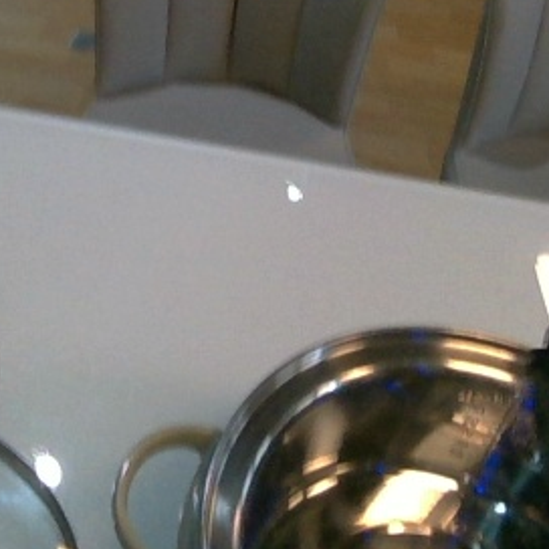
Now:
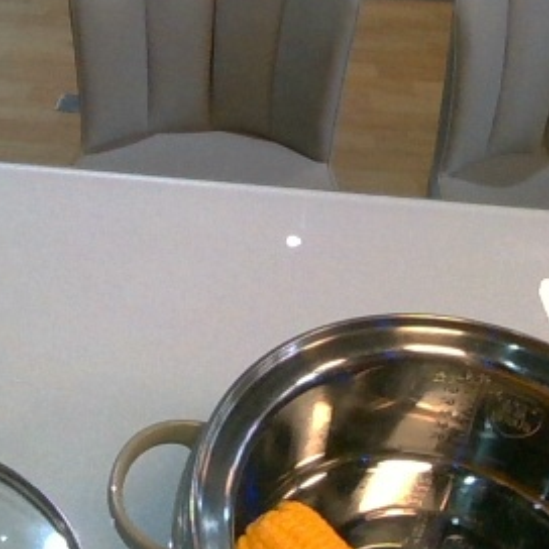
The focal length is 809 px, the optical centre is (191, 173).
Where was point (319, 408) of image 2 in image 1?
[336, 415]
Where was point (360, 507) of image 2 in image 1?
[371, 520]
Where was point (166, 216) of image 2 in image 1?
[181, 182]
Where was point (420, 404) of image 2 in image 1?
[443, 421]
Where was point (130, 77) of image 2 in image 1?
[149, 25]
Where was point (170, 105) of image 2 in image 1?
[188, 57]
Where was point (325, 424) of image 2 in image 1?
[341, 431]
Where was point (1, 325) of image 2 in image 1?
[5, 285]
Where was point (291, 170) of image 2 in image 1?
[307, 135]
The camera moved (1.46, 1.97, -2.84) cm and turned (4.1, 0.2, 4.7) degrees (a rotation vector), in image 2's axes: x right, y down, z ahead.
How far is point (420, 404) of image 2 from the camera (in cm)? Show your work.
Match in image 1: (443, 421)
Lens distortion: small
Without the rotation = (443, 421) rotated by (-4.1, -0.2, -4.7) degrees = (468, 463)
Disparity in y = 463 − 404 = 59 px
Pixels from centre = 463 − 173 = 290 px
Depth = (focal length × move down − pixels from centre × move ahead) ÷ disparity = (809 × 1.97 − 290 × (-2.84)) ÷ 59 = (1593.73 − (-823.6)) ÷ 59 = 2417.33 ÷ 59 = 41.0 cm
